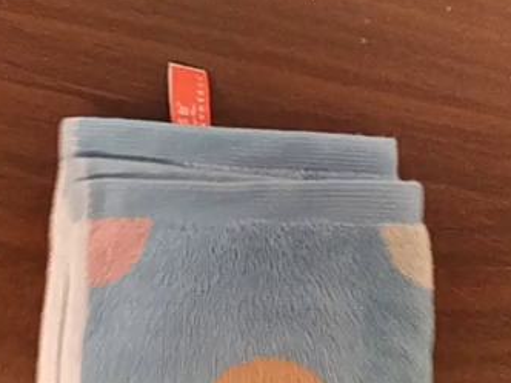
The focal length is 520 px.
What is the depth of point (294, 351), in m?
0.159
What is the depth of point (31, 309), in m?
0.163
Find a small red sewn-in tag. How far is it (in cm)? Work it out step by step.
Position in the image: (188, 80)
Opposite edges: (168, 94), (208, 94)
Apparent size = 208 − 168 = 40 px
Actual size ≈ 1.6 cm
Depth = focal length × actual size / apparent size = 520 × 1.6 / 40 = 20.8 cm
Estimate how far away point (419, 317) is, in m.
0.165
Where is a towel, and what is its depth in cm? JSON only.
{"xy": [236, 340], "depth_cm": 15.8}
